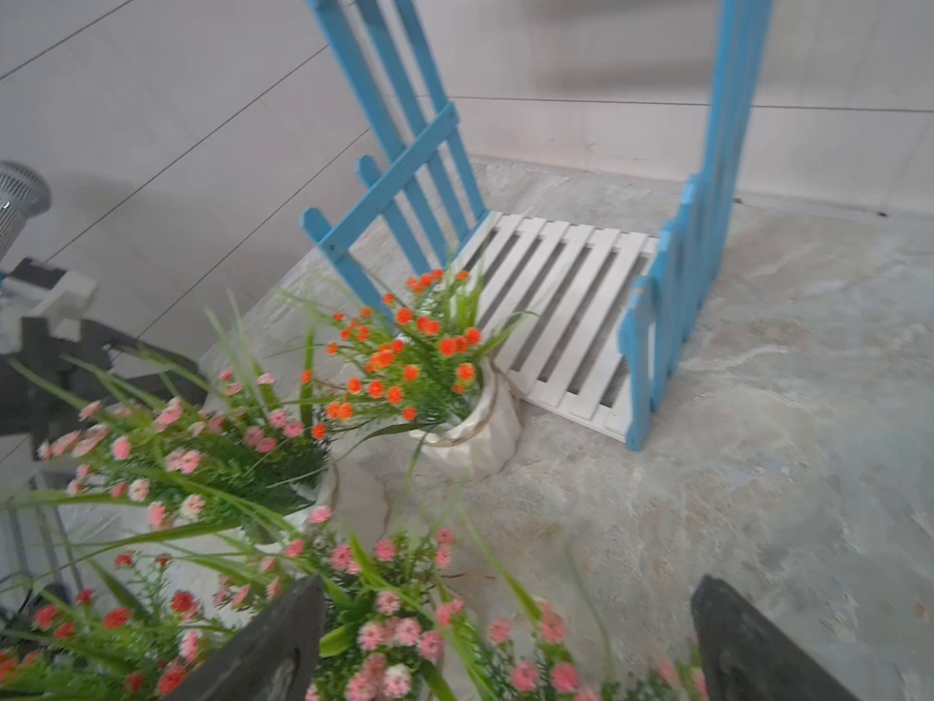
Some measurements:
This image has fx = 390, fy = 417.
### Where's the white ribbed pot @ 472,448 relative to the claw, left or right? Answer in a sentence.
Compared with the jaws, the white ribbed pot @ 472,448 is off to the left.

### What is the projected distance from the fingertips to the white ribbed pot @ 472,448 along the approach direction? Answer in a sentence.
Only counting the approach direction, the white ribbed pot @ 472,448 is forward of the fingertip plane by 187 millimeters.

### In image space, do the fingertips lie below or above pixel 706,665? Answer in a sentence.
The fingertips appear above pixel 706,665 in the photo.

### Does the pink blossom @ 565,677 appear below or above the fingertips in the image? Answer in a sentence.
The pink blossom @ 565,677 appears below the fingertips in the image.

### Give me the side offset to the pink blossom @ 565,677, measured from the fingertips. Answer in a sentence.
The arm's lateral step to align the jaws with the pink blossom @ 565,677 is 20 millimeters right.

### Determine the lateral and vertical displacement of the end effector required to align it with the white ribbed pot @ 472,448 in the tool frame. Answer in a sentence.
Aligning the claw with the white ribbed pot @ 472,448 in the end effector's frame takes 30 millimeters left and 101 millimeters down.

